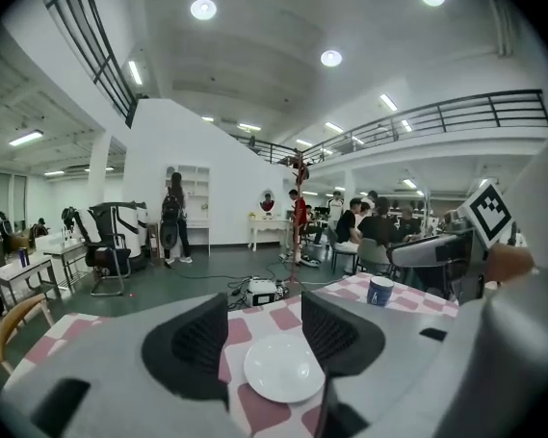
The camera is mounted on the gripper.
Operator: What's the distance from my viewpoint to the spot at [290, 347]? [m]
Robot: 0.25
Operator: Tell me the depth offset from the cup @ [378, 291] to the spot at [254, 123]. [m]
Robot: 7.01
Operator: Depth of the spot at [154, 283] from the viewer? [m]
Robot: 1.48
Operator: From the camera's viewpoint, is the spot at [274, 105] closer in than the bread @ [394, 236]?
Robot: bread not visible
